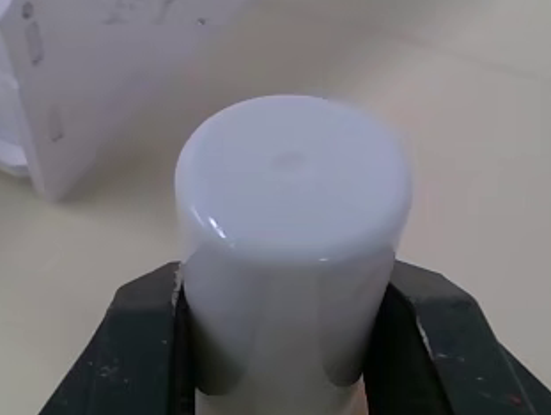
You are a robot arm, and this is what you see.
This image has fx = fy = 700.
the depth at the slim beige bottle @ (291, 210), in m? 0.073
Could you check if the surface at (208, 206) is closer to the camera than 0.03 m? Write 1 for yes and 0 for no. 0
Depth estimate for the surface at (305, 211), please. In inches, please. 2.9
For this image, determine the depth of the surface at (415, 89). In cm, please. 25.2
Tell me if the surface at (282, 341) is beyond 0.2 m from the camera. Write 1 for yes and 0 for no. 0
